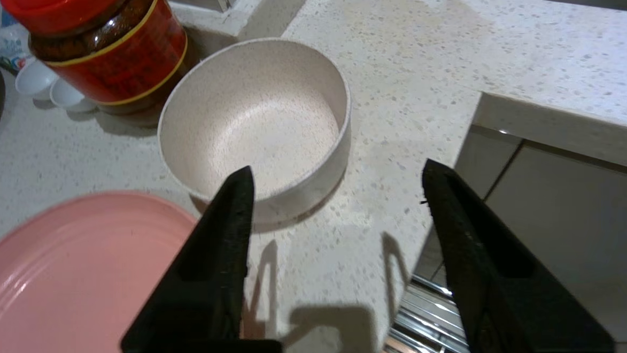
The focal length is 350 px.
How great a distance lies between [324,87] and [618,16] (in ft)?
0.705

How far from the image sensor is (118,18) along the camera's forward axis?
218 millimetres

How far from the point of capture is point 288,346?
19.3 centimetres

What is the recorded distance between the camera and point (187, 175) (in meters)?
0.228

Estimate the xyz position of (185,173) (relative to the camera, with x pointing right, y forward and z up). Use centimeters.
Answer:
(-8.4, 22.7, 0.2)

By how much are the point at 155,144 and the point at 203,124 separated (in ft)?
0.187

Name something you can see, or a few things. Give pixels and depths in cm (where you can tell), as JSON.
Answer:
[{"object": "red-lidded jar", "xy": [107, 44], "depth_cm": 21.9}, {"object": "pink plate", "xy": [75, 278]}, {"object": "cream-white bowl", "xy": [256, 124]}, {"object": "counter", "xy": [422, 70]}]

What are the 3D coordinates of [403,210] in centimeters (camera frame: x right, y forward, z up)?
(5.7, 22.0, -2.2)

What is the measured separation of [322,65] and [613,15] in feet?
0.705

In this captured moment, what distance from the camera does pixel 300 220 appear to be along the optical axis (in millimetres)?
230

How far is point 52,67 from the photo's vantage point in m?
0.228

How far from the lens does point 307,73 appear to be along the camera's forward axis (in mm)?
251

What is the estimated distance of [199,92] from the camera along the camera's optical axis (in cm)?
24.9

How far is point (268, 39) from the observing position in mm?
239
